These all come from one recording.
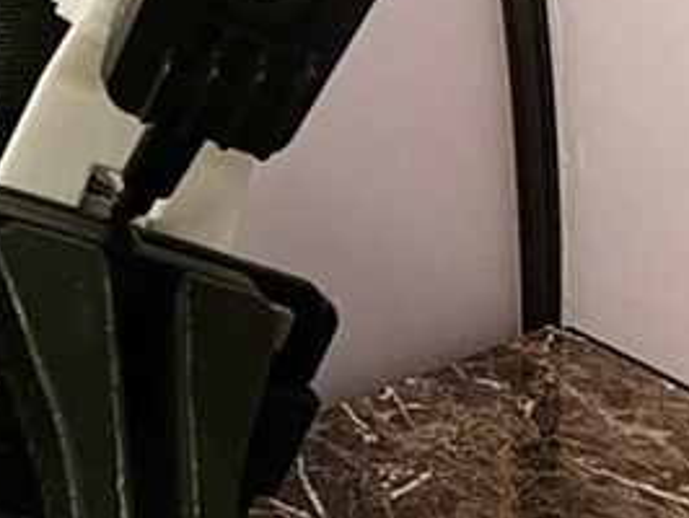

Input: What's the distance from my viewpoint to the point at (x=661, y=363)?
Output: 0.755 metres.
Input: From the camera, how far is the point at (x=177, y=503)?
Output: 0.119 metres.
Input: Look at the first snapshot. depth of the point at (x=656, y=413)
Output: 0.656 metres.
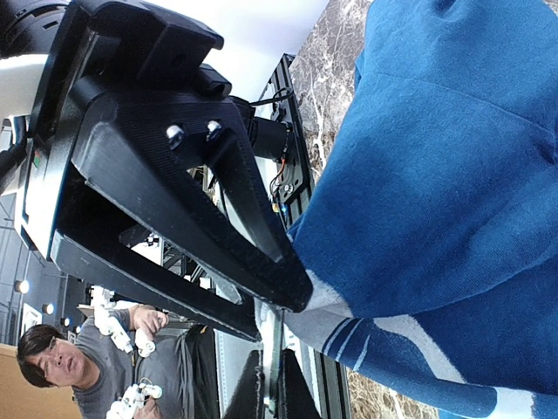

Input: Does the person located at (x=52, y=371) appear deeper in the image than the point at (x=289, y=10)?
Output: Yep.
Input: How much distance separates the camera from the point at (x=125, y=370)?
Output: 0.905 metres.
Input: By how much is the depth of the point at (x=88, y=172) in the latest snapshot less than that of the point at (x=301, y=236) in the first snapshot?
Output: 0.662 metres.
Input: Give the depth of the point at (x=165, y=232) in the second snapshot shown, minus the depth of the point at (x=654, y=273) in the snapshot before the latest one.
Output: -0.671 metres.
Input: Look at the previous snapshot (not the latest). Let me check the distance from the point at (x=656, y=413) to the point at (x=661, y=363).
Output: 0.110 metres.
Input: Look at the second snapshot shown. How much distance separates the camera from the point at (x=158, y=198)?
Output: 0.067 metres.
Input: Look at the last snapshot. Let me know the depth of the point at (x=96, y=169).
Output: 0.064 metres.
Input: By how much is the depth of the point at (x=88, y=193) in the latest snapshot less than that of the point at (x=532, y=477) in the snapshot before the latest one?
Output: 0.517 metres.
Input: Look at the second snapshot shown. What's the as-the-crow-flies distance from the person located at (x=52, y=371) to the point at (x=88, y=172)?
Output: 1.081 metres.
